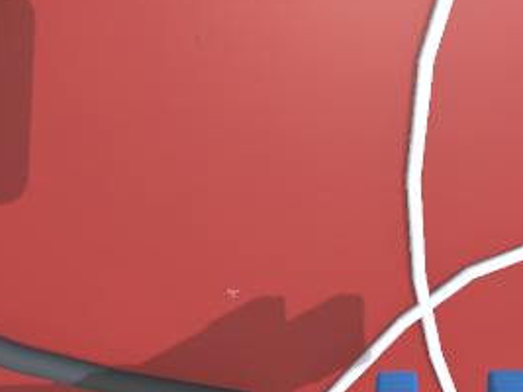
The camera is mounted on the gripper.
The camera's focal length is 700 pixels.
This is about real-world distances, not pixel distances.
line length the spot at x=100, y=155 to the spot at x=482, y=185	8.7 cm
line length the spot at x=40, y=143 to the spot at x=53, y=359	5.7 cm
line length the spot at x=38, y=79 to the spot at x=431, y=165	8.7 cm
